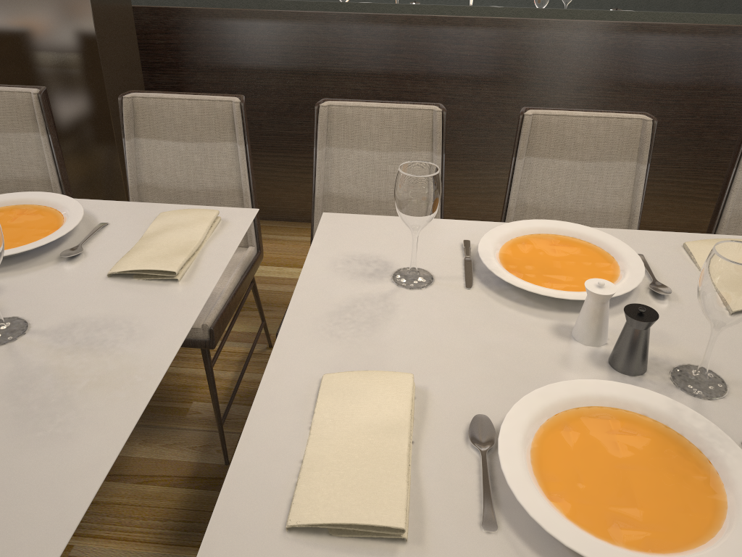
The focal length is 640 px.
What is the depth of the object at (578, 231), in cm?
128.5
